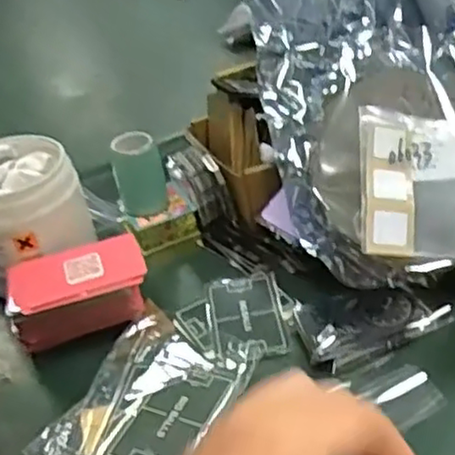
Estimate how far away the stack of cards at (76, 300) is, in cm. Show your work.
Endpoints: (5, 313), (146, 264)
Actual size ≈ 11.4 cm
Apparent size = sqrt((146 - 5)^2 + (313 - 264)^2) = 149 px
Focal length ≈ 670 px
Depth = focal length * actual size / apparent size = 670 * 11.4 / 149 = 51.3 cm
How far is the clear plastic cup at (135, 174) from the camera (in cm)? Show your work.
Endpoints: (128, 131), (149, 216)
Actual size ≈ 7.5 cm
Apparent size = sqrt((149 - 128)^2 + (216 - 131)^2) = 88 px
Depth = focal length * actual size / apparent size = 670 * 7.5 / 88 = 57.1 cm
